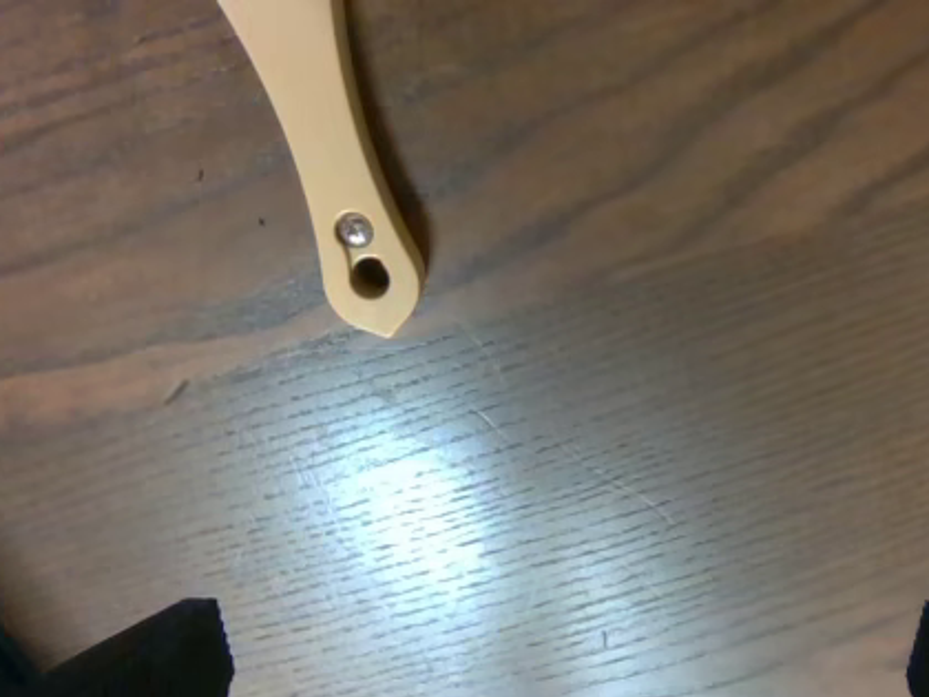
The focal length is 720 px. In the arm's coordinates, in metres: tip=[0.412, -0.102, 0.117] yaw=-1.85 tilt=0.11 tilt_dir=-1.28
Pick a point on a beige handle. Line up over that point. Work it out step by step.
Beige handle: at (293, 32)
Spot straight below the gripper: (527, 357)
Error right in the image ≈ -0.052 m
Error up in the image ≈ 0.085 m
Image right, in the arm's axes = (cos(yaw), sin(yaw)) = (cos(-1.85), sin(-1.85)) = (-0.276, -0.961)
Image up, in the arm's axes = (-sin(yaw), cos(yaw)) = (0.961, -0.276)
Move = error right · image right + error up · image up = -0.052 · (-0.276, -0.961) + 0.085 · (0.961, -0.276) = (0.096, 0.027) m
Goal = tip + move = (0.412, -0.102) + (0.096, 0.027) = (0.508, -0.075) m
Distance to move = √(0.096² + 0.027²) = 0.100 m
Lined up before moving (within 0.02 m)? 0.100 ≥ 0.02, so no
